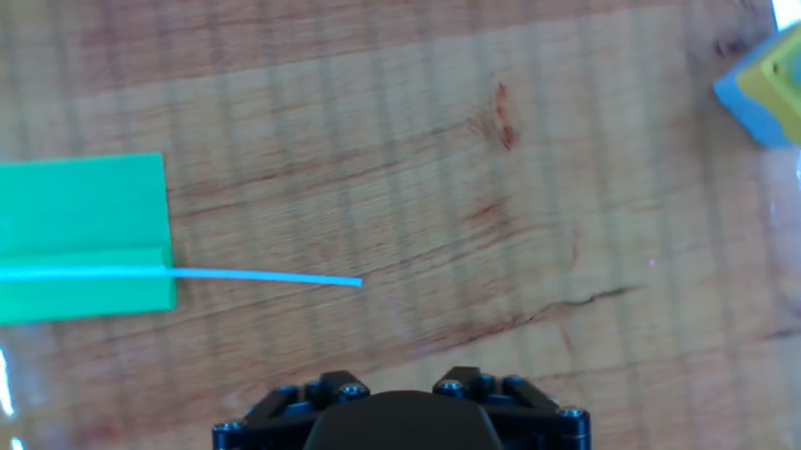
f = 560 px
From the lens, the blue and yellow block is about 38.3cm away.
